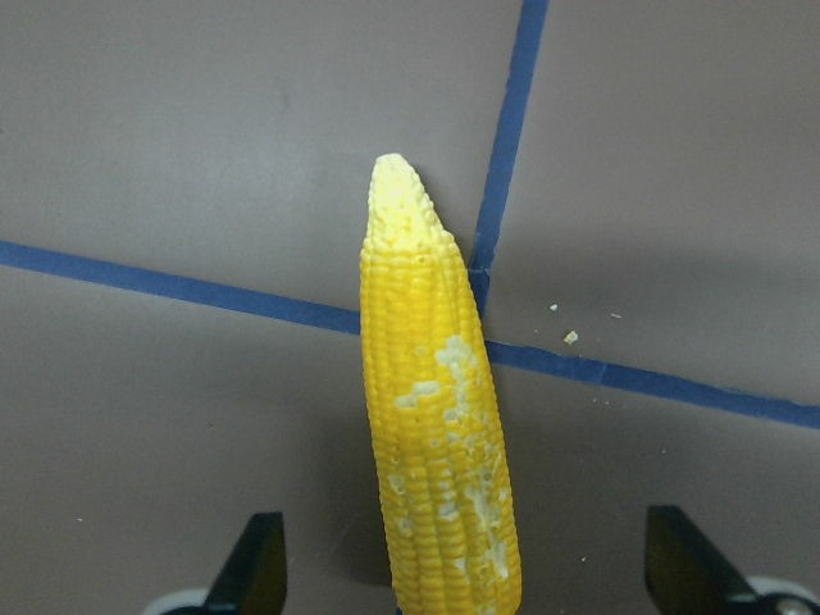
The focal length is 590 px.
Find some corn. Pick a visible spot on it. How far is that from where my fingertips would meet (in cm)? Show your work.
Where the fingertips would meet: at (459, 522), depth ≈ 16.0 cm
Corn: at (445, 496), depth ≈ 20.6 cm
Ahead = object depth − fingertip depth = 20.6 − 16.0 = 4.6 cm
Right of the fingertips ≈ -0.1 cm
Down from the fingertips ≈ 0.7 cm
Distance = √(ahead² + right² + down²) = √(4.6² + (-0.1)² + 0.7²) = 4.7 cm
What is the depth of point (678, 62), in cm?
23.4
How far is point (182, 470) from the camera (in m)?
0.26
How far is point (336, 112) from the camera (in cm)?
23.9
